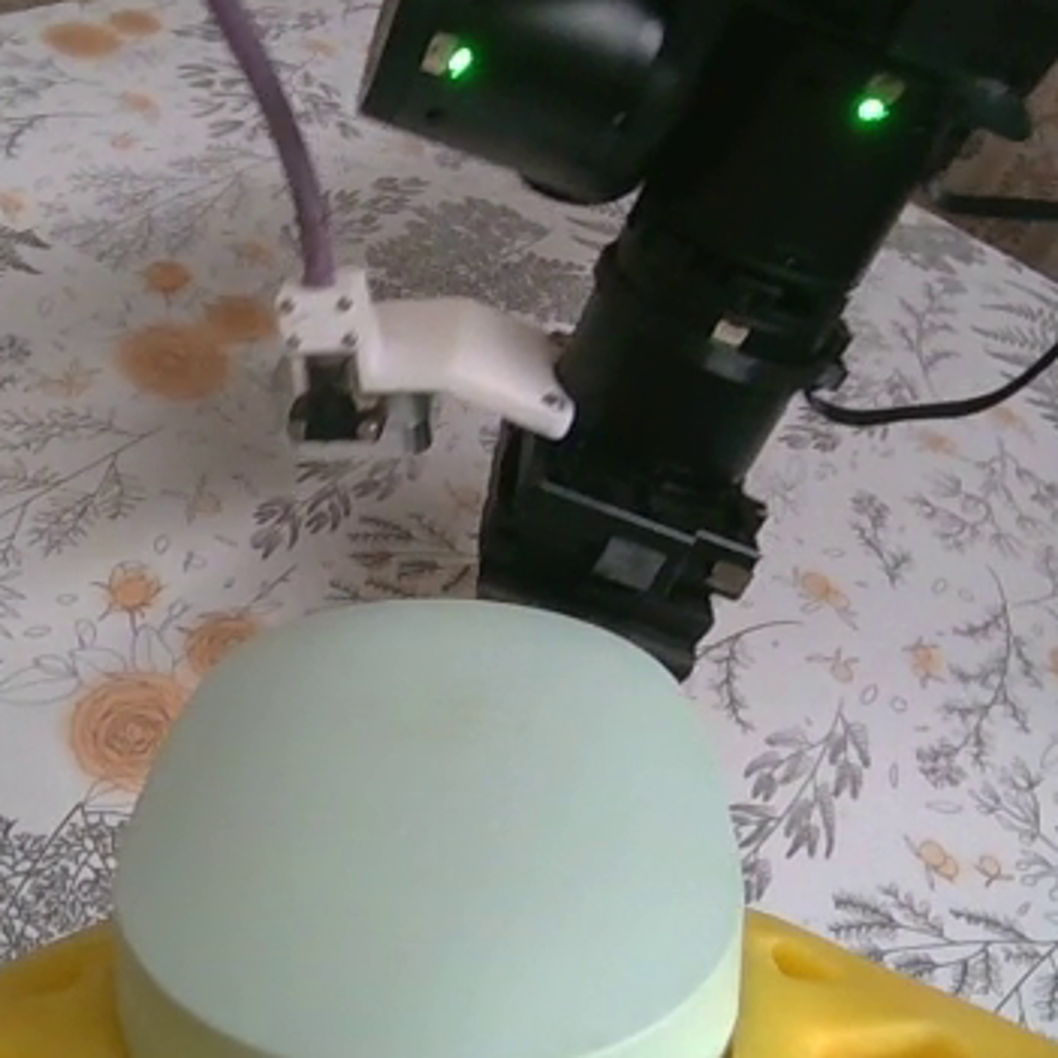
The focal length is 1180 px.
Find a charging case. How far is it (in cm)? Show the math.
Pixel: (432, 881)
Edges: (119, 938), (739, 938)
Size in the image = 739 − 119 = 620 px
Real size ≈ 3.4 cm
Depth = focal length × real size ÷ size in the image = 1180 × 3.4 ÷ 620 = 6.5 cm
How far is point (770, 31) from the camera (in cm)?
23.8
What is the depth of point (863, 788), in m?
0.394
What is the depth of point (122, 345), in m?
0.465
